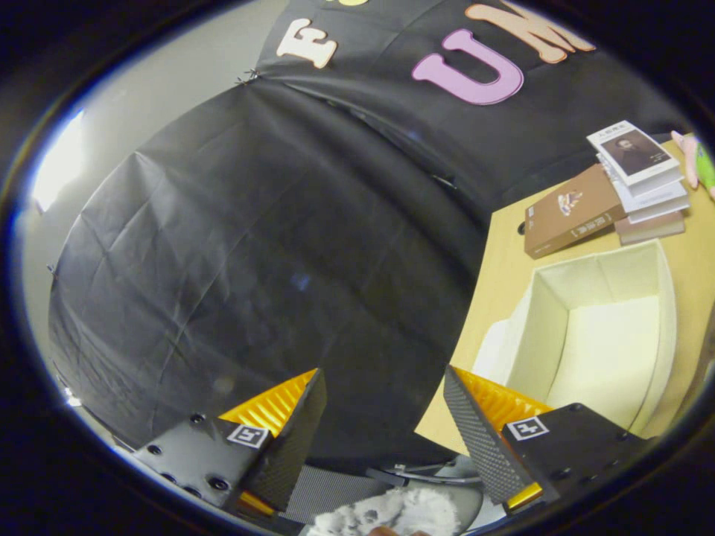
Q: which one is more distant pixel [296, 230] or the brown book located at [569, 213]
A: pixel [296, 230]
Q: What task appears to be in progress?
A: Possibly putting books into a bin, though this is uncertain.
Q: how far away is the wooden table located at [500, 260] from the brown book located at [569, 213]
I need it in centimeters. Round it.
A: approx. 29 cm
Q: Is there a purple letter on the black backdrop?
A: Yes, there is.
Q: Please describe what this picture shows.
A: A fisheye view shows two black and orange gripper jaws in front of a black sheet with colourful letters, beside a table holding books and an open cream-coloured bin.
